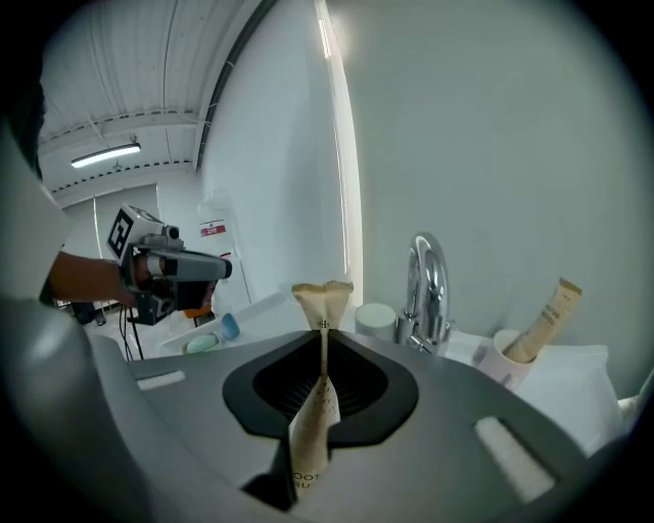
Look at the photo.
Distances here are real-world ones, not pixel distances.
distance the spot at pixel [267, 282] to the spot at pixel [273, 179]: 53 centimeters
paper-wrapped toothbrush (x, y): [324, 301]
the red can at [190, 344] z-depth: not found
